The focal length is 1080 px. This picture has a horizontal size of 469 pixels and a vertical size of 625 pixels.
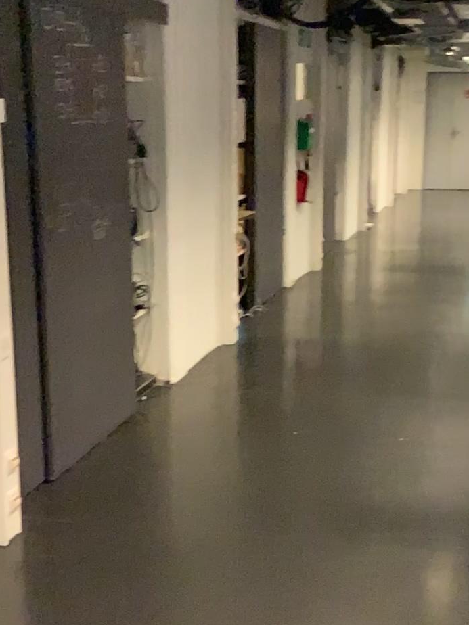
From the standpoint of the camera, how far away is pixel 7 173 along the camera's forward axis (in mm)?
3684

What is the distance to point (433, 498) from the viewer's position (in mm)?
4182

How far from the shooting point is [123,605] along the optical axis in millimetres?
3324

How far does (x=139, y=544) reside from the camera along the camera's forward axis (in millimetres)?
3791

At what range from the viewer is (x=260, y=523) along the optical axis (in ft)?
13.0

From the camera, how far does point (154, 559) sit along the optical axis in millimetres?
3661
